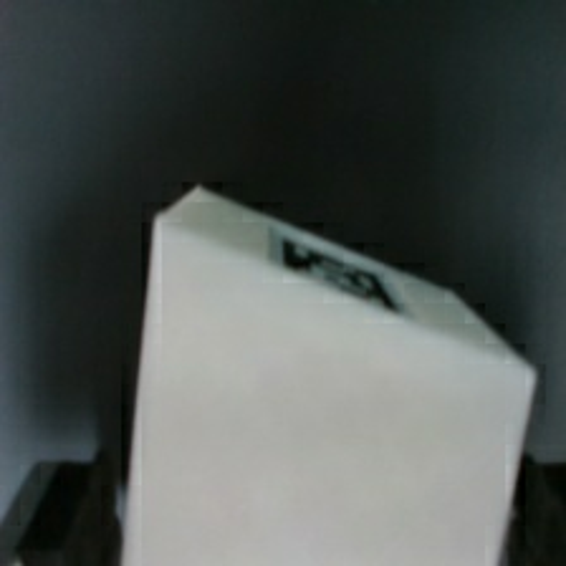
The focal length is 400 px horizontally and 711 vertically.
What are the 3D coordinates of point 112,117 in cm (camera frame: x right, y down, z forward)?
(-3.8, -2.0, 8.7)

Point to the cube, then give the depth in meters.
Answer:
[304, 380], 0.063 meters

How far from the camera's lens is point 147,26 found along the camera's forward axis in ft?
0.279

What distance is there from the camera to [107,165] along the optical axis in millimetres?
88

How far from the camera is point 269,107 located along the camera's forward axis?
8.7 cm

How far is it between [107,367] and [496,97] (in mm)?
94

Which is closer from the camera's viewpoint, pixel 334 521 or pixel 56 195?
pixel 334 521

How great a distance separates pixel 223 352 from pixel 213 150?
3.5 cm

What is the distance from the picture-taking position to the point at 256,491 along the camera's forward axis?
0.065 meters

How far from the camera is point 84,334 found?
3.62 inches

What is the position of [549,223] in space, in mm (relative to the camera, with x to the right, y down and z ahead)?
(60, -7, 91)

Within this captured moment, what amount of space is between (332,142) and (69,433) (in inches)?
2.84

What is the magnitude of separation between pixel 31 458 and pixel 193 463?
0.184ft

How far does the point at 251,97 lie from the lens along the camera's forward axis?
3.41 inches

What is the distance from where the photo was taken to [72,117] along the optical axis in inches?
3.41

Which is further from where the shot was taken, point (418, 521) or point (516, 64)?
point (516, 64)

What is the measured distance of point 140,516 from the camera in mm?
65
